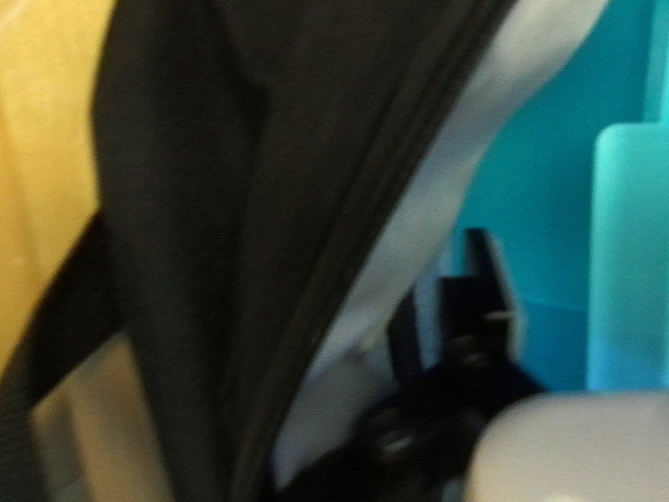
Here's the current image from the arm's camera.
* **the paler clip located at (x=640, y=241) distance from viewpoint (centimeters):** 15.3
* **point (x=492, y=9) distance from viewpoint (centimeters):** 7.7
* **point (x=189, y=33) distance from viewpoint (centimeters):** 12.6
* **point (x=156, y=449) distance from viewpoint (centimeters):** 14.2
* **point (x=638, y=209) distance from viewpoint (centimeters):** 15.2
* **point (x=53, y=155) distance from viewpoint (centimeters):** 12.4
